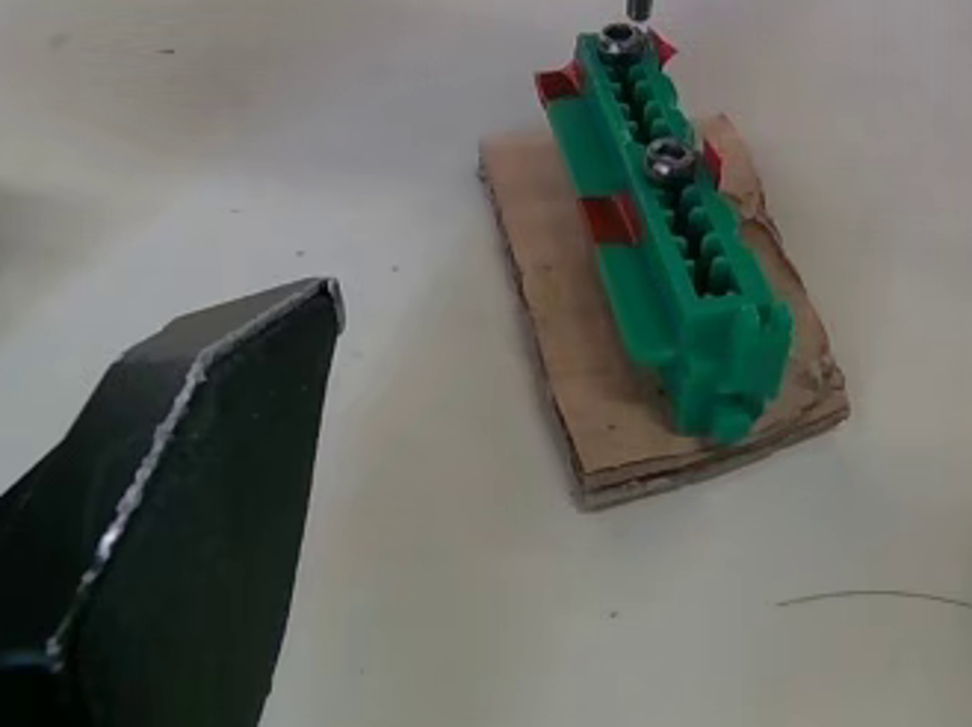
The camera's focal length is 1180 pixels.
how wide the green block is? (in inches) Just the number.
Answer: 0.5
